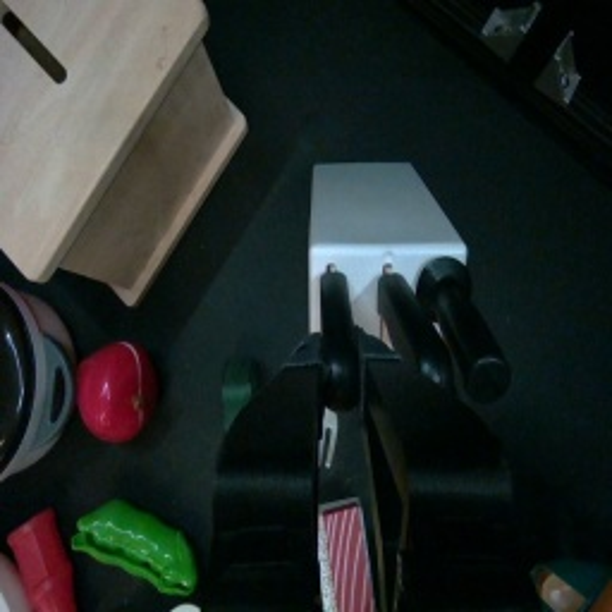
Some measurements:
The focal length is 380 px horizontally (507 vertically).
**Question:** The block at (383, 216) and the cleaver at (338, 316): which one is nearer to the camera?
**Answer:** the cleaver

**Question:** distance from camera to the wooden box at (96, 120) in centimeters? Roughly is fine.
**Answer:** 20 cm

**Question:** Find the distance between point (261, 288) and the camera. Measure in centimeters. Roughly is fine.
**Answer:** 30 cm

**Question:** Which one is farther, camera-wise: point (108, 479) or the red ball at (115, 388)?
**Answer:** point (108, 479)

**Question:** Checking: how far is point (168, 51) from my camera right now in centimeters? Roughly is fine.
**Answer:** 20 cm

